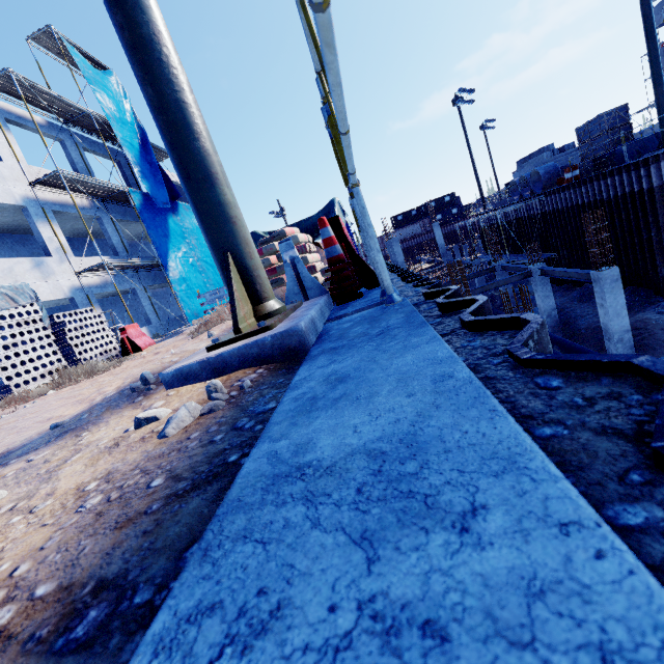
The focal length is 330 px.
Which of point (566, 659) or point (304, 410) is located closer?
point (566, 659)

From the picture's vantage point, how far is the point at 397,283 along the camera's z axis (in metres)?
3.79

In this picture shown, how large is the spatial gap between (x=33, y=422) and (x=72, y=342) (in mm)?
6922

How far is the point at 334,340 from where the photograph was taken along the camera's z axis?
70.2 inches

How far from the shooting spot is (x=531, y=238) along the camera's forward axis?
25.3 meters

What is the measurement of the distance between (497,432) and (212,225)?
7.78 feet

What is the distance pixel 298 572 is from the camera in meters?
0.46

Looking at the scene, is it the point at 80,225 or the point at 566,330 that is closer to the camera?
the point at 566,330

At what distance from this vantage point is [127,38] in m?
2.21

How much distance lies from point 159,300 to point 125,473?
28.7m

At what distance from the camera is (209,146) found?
2.39 m

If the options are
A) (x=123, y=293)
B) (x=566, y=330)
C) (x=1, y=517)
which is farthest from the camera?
(x=123, y=293)

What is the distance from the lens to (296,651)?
14.4 inches

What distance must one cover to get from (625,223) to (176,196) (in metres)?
25.1

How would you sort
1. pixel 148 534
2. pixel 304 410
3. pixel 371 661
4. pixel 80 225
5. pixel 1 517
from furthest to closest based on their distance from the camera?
1. pixel 80 225
2. pixel 1 517
3. pixel 304 410
4. pixel 148 534
5. pixel 371 661

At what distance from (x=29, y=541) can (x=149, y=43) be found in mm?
2828

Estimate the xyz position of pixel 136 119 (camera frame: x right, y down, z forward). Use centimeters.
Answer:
(-1202, -1304, 2041)

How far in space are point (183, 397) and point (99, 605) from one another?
4.45 feet

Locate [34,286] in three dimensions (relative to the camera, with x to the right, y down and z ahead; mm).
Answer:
(-11681, -1774, 13047)

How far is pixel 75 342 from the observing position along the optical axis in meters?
9.20

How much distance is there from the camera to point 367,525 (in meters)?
0.50

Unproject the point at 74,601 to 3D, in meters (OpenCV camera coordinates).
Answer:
(-0.47, 0.49, 0.61)

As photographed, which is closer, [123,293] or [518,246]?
[123,293]
